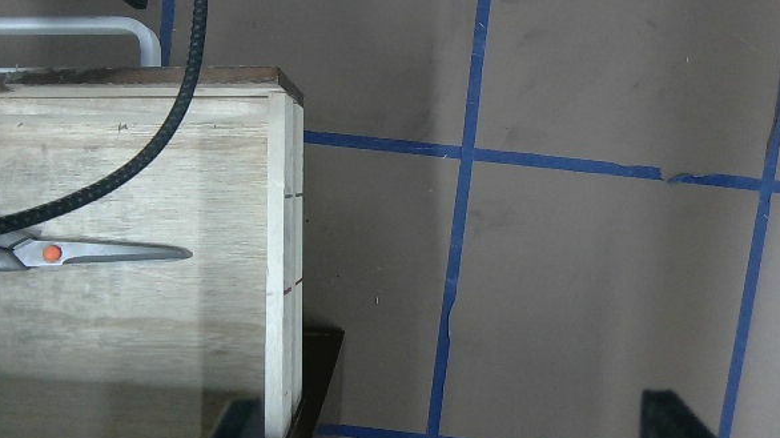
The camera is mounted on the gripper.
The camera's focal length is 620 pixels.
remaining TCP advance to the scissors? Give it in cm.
21.1 cm
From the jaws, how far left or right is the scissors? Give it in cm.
left 24.7 cm
